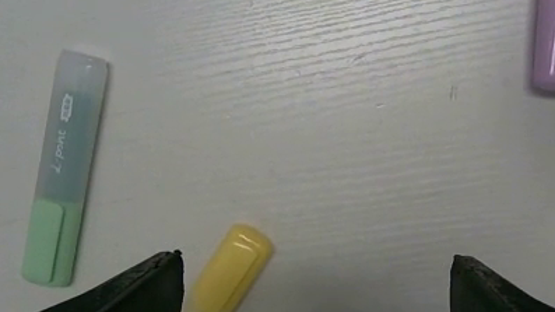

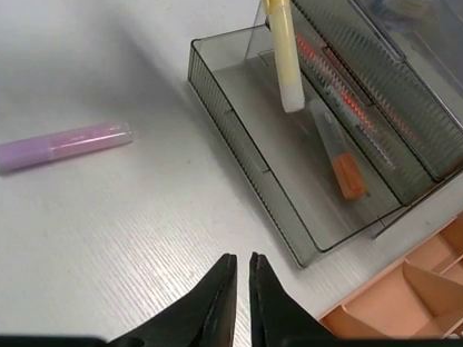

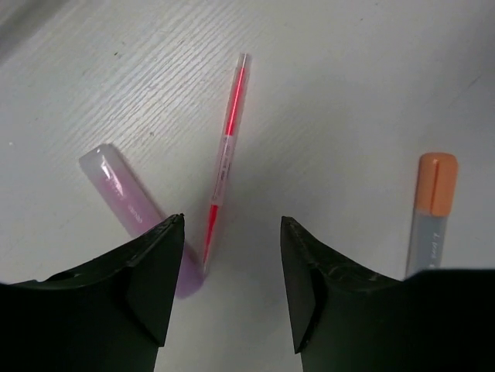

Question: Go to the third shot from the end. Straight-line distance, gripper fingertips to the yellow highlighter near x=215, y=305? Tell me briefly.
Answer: roughly 5.2 inches

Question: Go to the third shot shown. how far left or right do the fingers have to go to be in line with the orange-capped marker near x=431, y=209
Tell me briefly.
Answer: Something like 5.7 inches right.

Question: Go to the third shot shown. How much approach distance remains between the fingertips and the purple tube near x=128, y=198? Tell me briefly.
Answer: The purple tube near x=128, y=198: 1.5 inches.

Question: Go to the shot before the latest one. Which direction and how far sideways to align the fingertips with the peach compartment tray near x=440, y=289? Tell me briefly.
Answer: It's 6.2 inches right.

